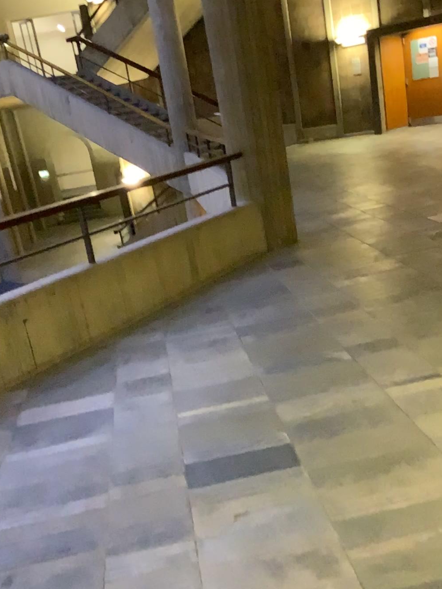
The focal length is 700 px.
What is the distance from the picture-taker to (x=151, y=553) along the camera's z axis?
90.3 inches

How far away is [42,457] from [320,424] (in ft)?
4.07

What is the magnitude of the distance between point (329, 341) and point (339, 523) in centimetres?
168

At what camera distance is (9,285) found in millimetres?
4240

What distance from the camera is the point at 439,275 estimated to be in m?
4.71

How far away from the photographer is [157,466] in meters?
2.86

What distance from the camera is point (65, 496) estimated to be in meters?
2.74

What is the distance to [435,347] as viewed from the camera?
355 cm

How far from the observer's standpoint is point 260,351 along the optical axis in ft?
12.9

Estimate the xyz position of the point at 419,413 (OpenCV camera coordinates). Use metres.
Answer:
(0.82, 0.50, 2.90)

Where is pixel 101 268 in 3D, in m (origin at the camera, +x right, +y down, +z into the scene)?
(-0.80, -0.17, 4.71)

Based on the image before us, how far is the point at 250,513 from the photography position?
243 centimetres

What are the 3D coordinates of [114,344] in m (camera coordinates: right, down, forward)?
(-0.68, 0.32, 4.51)

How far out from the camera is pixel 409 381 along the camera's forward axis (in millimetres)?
3220

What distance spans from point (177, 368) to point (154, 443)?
0.86 metres
